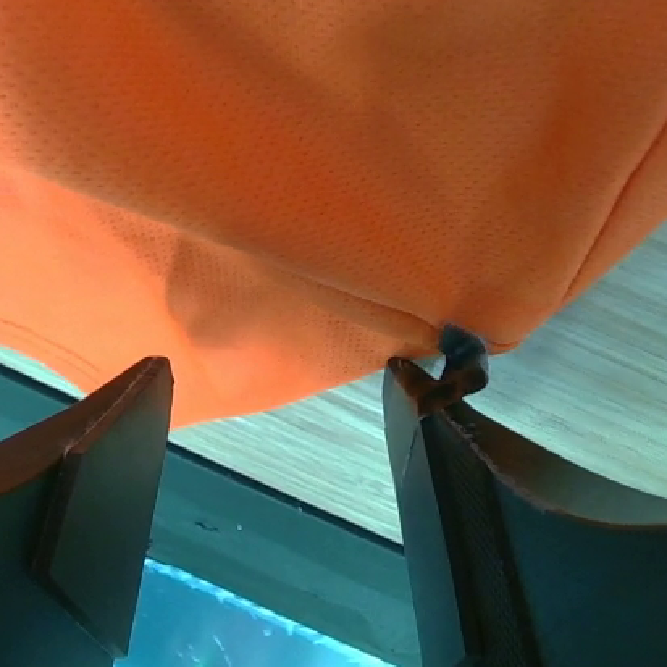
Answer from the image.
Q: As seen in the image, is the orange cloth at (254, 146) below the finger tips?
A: No.
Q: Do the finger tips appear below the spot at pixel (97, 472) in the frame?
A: No.
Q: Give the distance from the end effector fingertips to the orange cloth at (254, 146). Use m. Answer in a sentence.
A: The orange cloth at (254, 146) is located 0.060 m from the end effector's fingertips.
